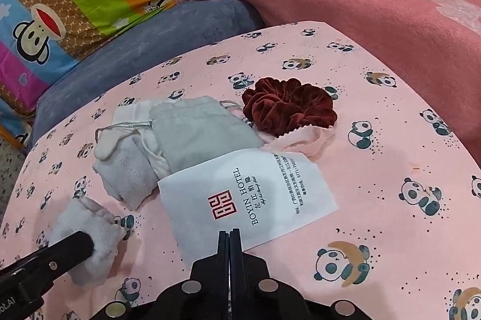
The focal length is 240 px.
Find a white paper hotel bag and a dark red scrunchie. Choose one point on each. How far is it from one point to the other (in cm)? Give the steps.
White paper hotel bag: pixel (248, 192), depth ≈ 15.1 cm
Dark red scrunchie: pixel (287, 106), depth ≈ 17.2 cm
Offset across the image ≈ 7.0 cm
Depth offset = 17.2 − 15.1 = 2.1 cm
Distance = √(offset across the image² + depth offset²) = √(7.0² + 2.1²) = 7.3 cm
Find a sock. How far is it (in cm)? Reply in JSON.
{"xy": [88, 227], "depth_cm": 13.9}
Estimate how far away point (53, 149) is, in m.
0.346
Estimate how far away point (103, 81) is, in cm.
46.7
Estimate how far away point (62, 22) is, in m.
0.527
